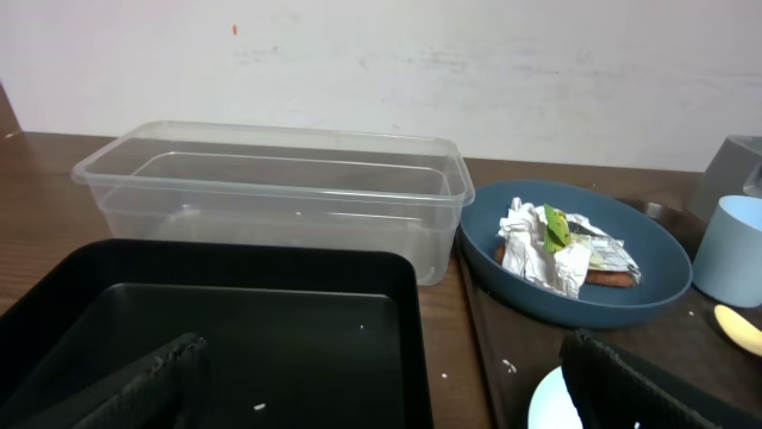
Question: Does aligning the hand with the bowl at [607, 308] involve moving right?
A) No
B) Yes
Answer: B

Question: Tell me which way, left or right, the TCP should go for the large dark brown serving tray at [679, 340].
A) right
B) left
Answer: A

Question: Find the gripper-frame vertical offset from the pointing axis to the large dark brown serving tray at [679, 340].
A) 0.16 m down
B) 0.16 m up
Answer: A

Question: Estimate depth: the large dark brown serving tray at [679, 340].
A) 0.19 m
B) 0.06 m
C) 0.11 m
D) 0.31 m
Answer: D

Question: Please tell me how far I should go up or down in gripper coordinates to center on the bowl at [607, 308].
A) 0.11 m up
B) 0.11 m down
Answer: B

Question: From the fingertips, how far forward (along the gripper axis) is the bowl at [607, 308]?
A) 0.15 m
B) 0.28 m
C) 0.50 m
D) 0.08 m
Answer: A

